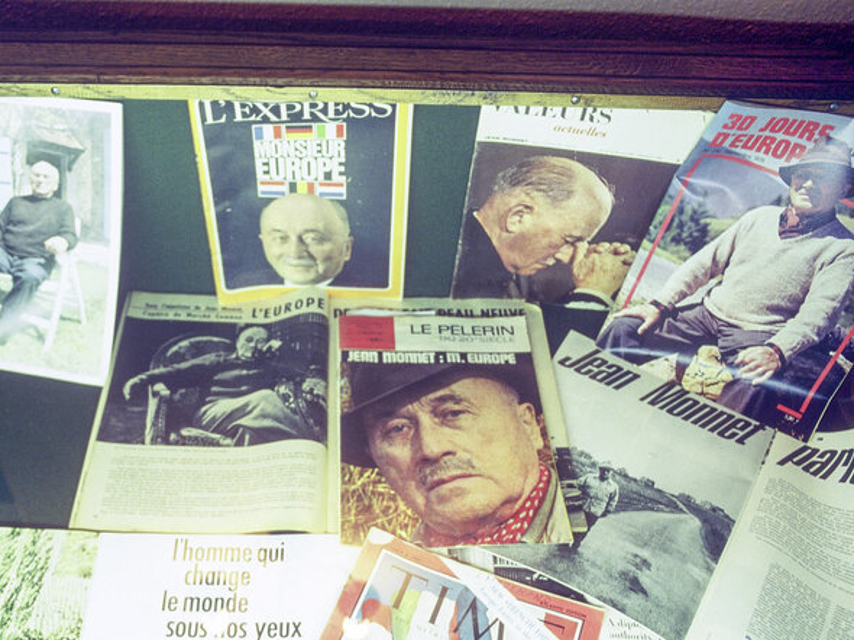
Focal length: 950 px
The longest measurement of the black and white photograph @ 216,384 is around 210 mm.
